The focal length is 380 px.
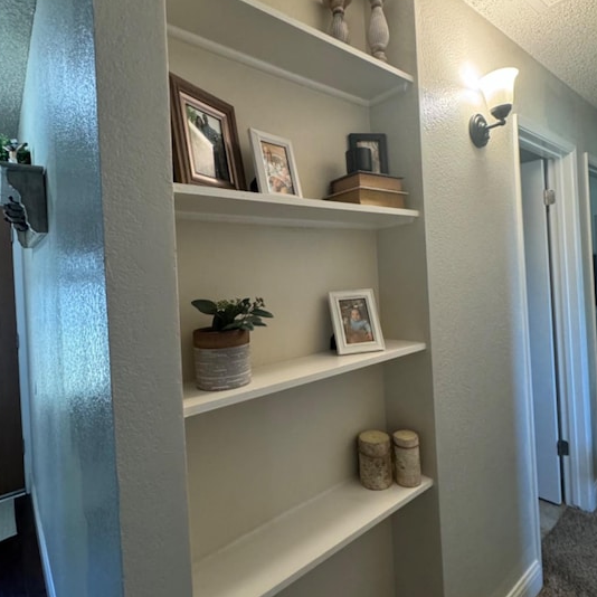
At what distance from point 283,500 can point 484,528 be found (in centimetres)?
87

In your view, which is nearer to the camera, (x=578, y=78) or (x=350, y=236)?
(x=350, y=236)

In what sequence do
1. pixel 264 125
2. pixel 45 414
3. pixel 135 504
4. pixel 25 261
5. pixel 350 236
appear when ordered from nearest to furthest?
pixel 135 504
pixel 264 125
pixel 350 236
pixel 45 414
pixel 25 261

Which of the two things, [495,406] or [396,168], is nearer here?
[396,168]

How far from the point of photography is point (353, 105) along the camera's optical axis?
1.34 metres

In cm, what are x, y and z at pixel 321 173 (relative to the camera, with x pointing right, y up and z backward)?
(8, 42, -126)

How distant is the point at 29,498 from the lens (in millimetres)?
2947

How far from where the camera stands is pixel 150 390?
2.29 ft

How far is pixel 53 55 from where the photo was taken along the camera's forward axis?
106 centimetres

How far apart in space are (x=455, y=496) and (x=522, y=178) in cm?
187

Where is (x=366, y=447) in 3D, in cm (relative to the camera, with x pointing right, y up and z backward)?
(23, -49, -129)

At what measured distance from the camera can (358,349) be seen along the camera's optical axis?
3.96ft

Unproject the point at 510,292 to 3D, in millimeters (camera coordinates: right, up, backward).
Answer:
(929, 30, -1644)

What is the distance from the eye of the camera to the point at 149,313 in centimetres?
69

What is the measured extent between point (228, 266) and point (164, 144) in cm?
41

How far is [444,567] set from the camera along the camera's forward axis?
1316 mm

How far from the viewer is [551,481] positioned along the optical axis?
2.37m

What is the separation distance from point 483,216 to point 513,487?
117 cm

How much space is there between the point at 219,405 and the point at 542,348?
2.19 metres

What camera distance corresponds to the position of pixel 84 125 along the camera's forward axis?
73 cm

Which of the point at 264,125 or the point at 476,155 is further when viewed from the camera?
the point at 476,155

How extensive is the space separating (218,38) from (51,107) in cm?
54

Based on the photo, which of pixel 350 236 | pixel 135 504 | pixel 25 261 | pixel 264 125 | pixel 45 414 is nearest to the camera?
pixel 135 504
